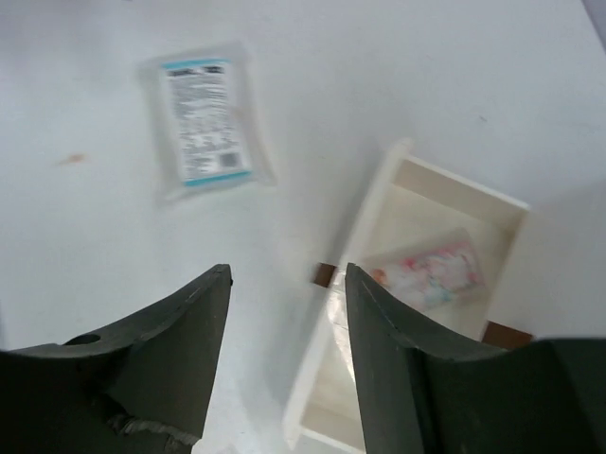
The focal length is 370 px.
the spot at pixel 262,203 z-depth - 39 centimetres
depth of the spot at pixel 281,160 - 39 centimetres
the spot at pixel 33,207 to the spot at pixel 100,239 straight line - 8 centimetres
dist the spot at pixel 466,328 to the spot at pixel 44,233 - 44 centimetres
